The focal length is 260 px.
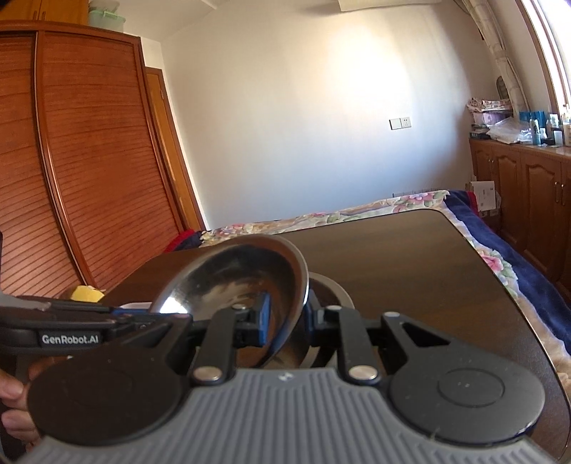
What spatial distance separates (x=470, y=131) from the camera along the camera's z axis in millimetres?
1667

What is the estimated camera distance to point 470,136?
1.641 meters

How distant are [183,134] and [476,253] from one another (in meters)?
2.588

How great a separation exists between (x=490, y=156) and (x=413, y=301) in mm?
1848

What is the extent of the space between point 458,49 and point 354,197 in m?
1.639

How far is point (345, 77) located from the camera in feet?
5.917

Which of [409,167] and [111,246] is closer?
[111,246]

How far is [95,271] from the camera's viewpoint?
2.850 feet

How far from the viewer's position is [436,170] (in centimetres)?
188.0

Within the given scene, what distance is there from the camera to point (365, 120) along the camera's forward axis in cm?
189.7

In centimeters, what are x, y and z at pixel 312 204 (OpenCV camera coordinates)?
(20.7, -25.6, 225.7)

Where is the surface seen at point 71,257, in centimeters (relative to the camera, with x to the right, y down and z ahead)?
(-86.5, 9.4, 78.2)

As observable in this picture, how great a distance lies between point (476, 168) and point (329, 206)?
131.9 centimetres

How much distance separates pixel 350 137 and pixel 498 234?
1.383 m

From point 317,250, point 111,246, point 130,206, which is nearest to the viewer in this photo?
point 317,250

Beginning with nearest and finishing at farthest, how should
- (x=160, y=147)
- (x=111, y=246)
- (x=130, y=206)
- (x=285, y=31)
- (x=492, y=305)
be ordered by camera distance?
(x=492, y=305), (x=111, y=246), (x=130, y=206), (x=160, y=147), (x=285, y=31)

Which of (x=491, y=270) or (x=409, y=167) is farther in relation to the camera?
(x=409, y=167)

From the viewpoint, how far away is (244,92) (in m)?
2.028

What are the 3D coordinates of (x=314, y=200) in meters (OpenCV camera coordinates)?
(0.224, -0.286, 2.242)

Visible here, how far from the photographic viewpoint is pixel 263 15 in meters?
1.717

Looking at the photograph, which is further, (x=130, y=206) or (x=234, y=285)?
(x=130, y=206)

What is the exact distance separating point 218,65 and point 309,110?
3.170ft

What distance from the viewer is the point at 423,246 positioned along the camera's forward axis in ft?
1.085
